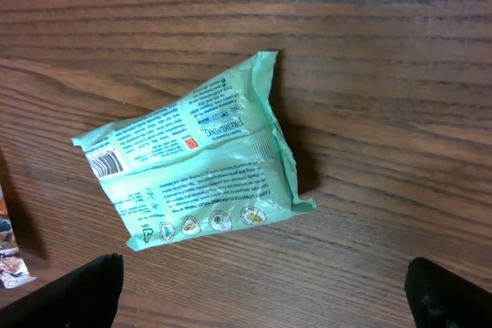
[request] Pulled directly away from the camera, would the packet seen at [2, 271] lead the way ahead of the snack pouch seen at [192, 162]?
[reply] yes
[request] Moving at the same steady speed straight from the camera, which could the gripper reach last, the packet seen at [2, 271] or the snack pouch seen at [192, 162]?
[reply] the packet
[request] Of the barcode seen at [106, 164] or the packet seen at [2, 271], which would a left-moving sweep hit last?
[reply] the packet
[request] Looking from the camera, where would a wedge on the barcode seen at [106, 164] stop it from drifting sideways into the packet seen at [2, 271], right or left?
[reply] left
